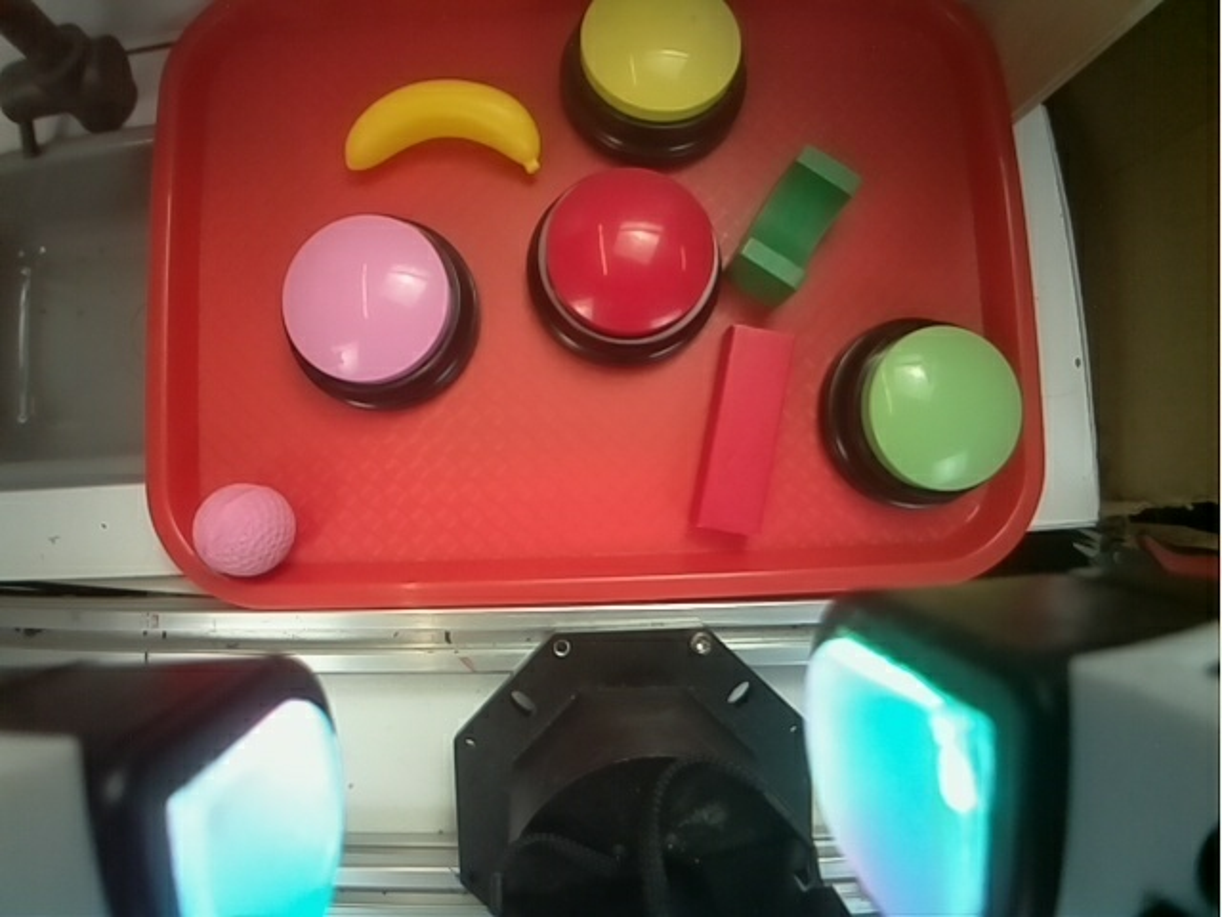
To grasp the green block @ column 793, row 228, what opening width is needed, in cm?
3.2 centimetres
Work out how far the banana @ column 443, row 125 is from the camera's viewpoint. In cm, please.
29.1 centimetres
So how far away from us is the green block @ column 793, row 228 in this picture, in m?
0.298 metres
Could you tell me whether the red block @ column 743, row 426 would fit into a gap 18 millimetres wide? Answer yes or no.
no
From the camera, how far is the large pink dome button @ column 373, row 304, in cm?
26.4 centimetres
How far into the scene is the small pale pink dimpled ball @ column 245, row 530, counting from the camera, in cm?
24.9 centimetres
